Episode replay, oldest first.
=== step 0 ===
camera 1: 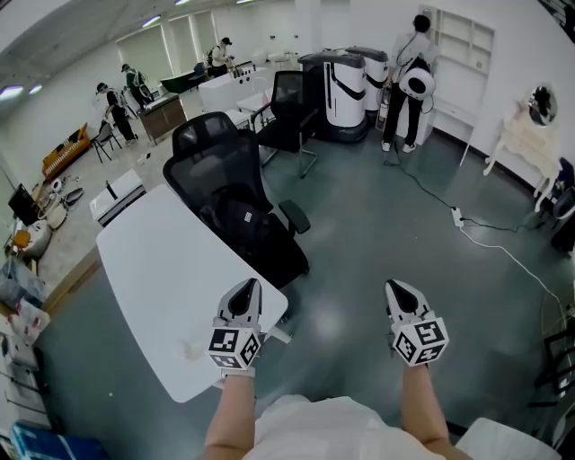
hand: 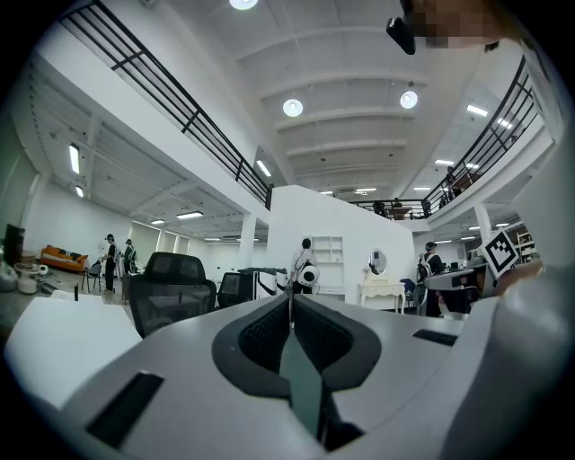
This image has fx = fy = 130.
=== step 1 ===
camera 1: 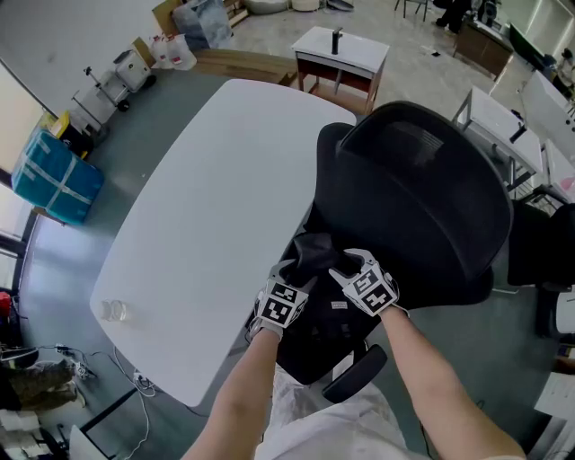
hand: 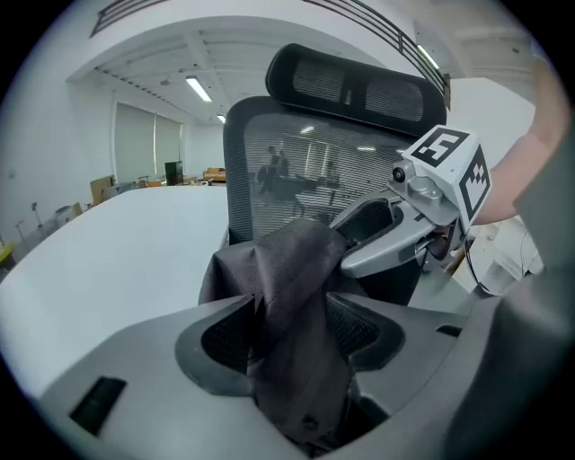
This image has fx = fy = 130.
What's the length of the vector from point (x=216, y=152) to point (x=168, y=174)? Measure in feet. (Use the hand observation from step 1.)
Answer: 8.1 feet.
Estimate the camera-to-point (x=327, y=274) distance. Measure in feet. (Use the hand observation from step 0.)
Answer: 9.6 feet.
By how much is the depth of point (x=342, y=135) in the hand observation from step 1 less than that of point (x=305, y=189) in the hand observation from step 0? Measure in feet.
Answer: 12.0 feet.
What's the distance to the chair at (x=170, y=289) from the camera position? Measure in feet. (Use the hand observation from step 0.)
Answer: 1.9 feet.
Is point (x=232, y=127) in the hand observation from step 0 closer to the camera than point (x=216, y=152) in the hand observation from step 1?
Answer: Yes.
